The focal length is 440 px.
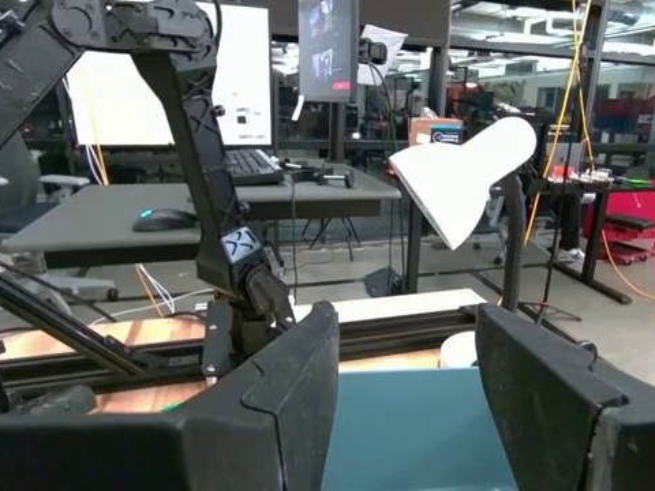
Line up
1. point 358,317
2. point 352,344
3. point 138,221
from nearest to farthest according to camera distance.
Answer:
point 352,344 < point 358,317 < point 138,221

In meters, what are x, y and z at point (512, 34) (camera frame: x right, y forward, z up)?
(1.644, 3.767, 1.877)

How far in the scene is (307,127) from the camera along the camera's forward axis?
10.424ft

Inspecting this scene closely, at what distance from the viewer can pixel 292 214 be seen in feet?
3.128

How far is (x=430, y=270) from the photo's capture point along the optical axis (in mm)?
3118

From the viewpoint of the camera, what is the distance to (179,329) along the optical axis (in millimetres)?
672

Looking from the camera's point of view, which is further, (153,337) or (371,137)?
(371,137)

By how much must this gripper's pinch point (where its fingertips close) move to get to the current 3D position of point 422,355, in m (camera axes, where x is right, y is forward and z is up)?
(0.109, 0.488, -0.132)

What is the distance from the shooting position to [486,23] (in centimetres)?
373.1

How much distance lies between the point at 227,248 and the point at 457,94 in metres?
3.634

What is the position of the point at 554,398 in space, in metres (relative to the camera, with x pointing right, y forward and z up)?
(0.036, 0.066, -0.024)

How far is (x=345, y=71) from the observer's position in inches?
38.16

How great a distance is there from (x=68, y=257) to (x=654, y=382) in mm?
2298

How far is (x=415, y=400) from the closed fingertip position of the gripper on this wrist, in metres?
0.287

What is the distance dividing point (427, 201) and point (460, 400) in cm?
20.1

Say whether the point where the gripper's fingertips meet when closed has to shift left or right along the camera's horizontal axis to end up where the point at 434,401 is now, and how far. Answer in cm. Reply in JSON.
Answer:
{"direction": "right", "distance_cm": 7.0}

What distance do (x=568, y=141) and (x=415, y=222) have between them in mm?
981

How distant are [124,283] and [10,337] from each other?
2350 millimetres

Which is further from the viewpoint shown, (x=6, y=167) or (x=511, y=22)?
(x=511, y=22)

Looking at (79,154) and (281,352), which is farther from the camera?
(79,154)

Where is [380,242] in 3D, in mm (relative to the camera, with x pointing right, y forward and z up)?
(443, 3658, 28)

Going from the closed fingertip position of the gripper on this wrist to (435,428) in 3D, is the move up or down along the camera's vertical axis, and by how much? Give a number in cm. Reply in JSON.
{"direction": "down", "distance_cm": 14.1}

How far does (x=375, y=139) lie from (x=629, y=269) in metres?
2.260

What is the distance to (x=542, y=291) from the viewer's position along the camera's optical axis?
9.062 feet

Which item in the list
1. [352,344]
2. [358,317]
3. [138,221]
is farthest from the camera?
[138,221]

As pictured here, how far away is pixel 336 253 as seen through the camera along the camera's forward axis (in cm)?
351.3

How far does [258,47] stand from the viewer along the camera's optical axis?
2.154 meters
